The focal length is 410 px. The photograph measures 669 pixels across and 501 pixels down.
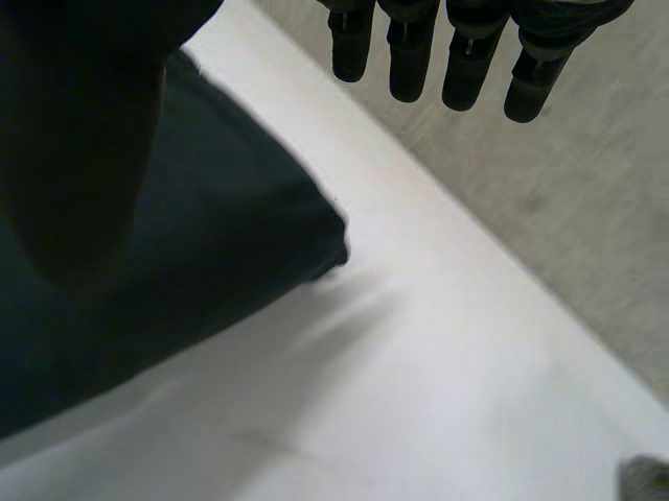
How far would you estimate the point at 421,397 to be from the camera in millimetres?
266

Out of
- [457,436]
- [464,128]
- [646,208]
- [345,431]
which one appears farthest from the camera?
[464,128]

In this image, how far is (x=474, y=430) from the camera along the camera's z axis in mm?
273

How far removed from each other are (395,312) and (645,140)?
410 mm

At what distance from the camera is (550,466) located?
293 millimetres

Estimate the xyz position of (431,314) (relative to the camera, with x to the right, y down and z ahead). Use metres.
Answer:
(0.084, 0.056, 0.343)

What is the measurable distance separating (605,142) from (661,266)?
0.168 meters

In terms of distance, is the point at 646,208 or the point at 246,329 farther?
the point at 646,208

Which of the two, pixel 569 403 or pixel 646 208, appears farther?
pixel 646 208

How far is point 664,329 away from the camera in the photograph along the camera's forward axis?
0.512m

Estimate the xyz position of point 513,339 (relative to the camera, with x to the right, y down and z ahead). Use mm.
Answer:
(178, 90, 399)

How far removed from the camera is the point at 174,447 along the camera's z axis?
165 millimetres

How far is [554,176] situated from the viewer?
54.9 centimetres

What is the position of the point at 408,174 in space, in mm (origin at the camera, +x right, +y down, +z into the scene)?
(107, -100, 572)

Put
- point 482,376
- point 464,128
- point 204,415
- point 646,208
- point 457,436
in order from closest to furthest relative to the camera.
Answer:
point 204,415 → point 457,436 → point 482,376 → point 646,208 → point 464,128

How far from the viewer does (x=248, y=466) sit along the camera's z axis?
6.92 inches

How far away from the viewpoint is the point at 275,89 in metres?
0.505

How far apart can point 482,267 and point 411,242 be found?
0.124 m

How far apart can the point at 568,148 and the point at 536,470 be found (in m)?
0.416

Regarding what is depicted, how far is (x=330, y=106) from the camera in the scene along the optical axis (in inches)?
22.95

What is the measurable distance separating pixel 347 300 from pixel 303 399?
0.092 metres

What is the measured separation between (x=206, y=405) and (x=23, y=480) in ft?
0.222

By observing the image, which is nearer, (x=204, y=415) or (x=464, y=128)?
(x=204, y=415)
